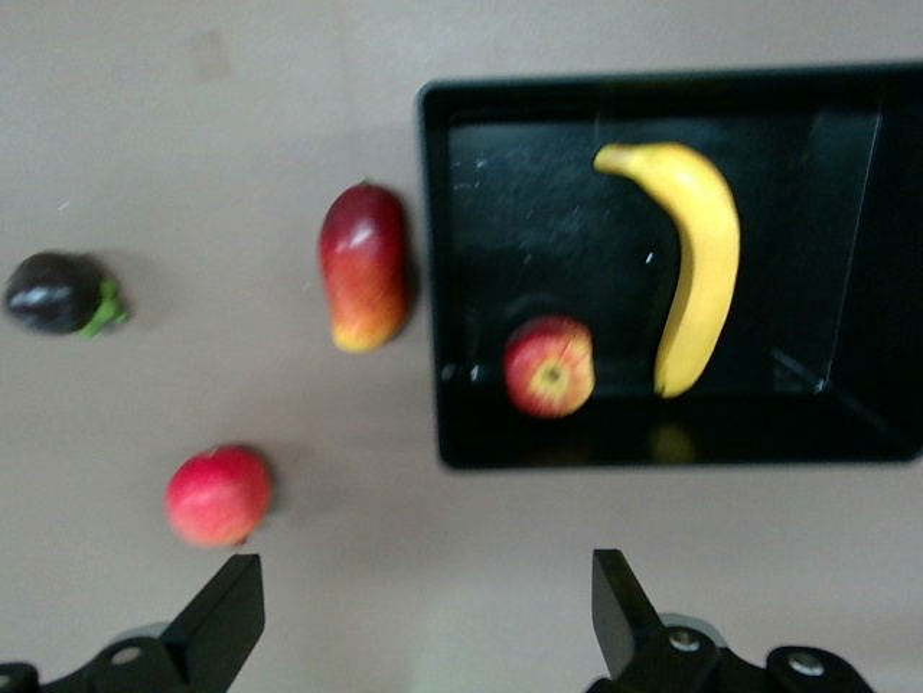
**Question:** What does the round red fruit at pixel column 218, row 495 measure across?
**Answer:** From the image, the width of the round red fruit at pixel column 218, row 495 is estimated at 0.081 meters.

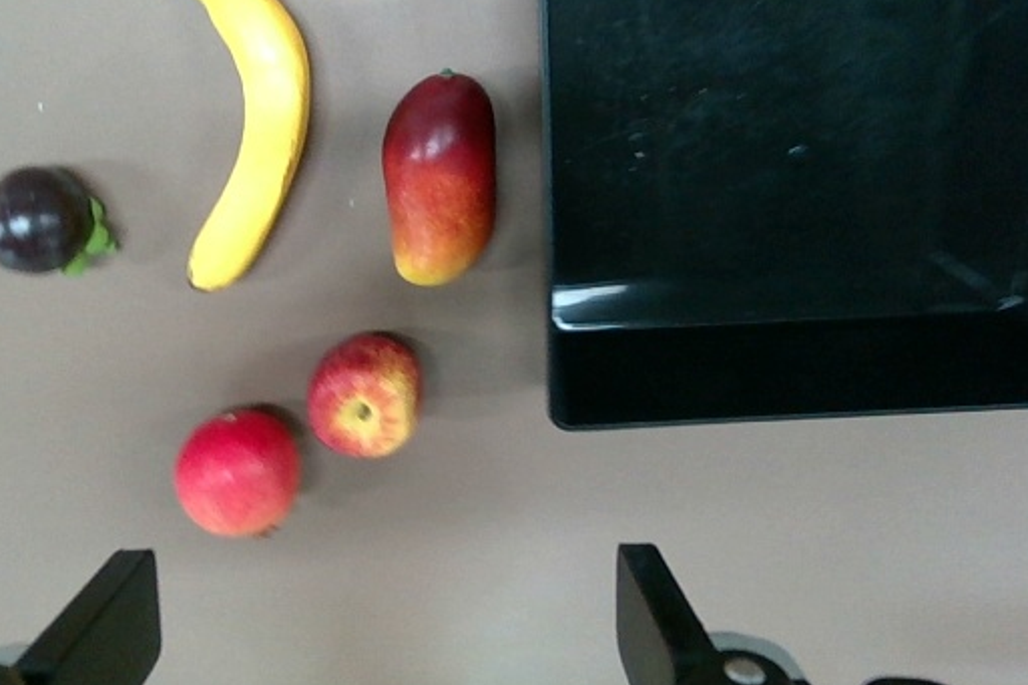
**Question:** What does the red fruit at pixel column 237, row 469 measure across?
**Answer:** From the image, the width of the red fruit at pixel column 237, row 469 is estimated at 0.078 meters.

